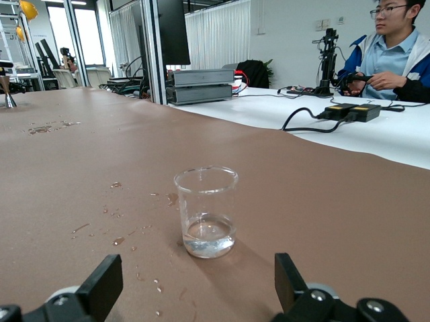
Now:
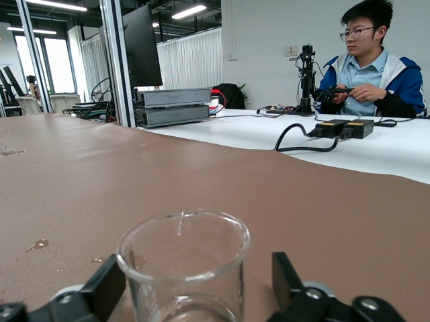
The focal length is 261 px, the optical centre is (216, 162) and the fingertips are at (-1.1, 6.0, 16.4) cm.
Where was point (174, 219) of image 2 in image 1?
[196, 172]
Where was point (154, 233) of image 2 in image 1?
[188, 178]
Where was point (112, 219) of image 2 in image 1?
[158, 173]
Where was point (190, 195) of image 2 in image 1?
[211, 161]
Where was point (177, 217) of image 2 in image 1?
[198, 170]
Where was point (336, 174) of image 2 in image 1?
[329, 152]
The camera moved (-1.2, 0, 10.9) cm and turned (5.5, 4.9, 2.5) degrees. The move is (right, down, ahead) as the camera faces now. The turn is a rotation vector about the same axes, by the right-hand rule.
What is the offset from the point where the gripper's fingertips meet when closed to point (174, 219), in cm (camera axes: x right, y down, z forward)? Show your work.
Same point in image 1: (196, 172)
Lens distortion: small, but there's too little parallax to triangulate reliably
Depth ~ 18.5 cm
Right of the camera = (x - centre x) * depth / focal length = (174 - 216) * 18.5 / 261 = -3.0 cm
Down from the camera = (y - centre y) * depth / focal length = (219 - 162) * 18.5 / 261 = 4.0 cm
From the fingertips = (right, down, depth) - fingertips = (-3.0, 4.0, 18.5) - (-1.1, 6.0, 16.4) = (-1.9, -2.0, 2.1) cm
Is that point where the fingertips would close? no
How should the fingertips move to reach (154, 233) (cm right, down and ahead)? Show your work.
Same point in image 1: (188, 178)
Lens distortion: small
Corrected for the turn = (188, 178) rotated by (-5.5, -4.9, -2.5) degrees = (166, 205)
Parallax in y = 205 - 233 = -28 px
Pixels from centre = 205 - 162 = 43 px
Depth = (focal length * move down - pixels from centre * move ahead) / parallax = (261 * 0 - 43 * 10.9) / (-28) = (0 - 468.7) / (-28) = -468.7 / (-28) = 16.7 cm
Right of the camera = (x - centre x) * depth / focal length = (154 - 216) * 16.7 / 261 = -4.0 cm
Down from the camera = (y - centre y) * depth / focal length = (233 - 162) * 16.7 / 261 = 4.5 cm
From the fingertips = (right, down, depth) - fingertips = (-4.0, 4.5, 16.7) - (-1.1, 6.0, 16.4) = (-2.9, -1.5, 0.3) cm
Is that point where the fingertips would close? maybe
